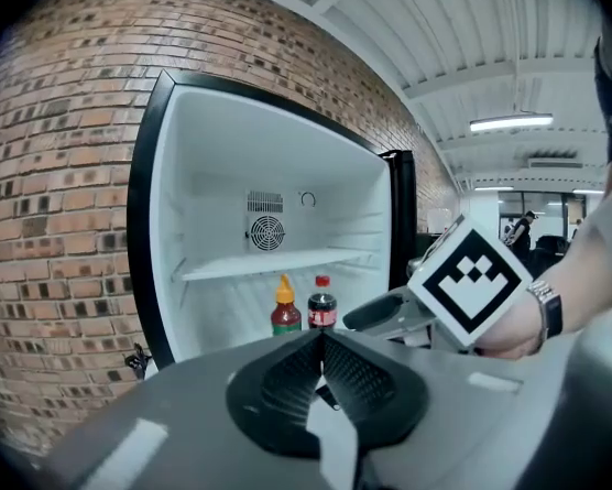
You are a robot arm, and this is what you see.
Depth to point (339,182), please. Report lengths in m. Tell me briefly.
Roughly 0.406m from the viewpoint.
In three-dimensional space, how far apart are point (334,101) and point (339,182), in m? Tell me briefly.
0.685m
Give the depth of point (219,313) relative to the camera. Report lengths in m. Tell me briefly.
Close to 0.332m.
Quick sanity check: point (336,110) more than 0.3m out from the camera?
yes
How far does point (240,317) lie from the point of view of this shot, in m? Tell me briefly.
Looks like 0.359m.
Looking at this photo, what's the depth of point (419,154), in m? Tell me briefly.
Roughly 1.511m.
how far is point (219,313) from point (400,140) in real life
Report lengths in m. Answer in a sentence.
I'd say 1.697m.
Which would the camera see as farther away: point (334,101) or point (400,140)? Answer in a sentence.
Point (400,140) sits farther back.
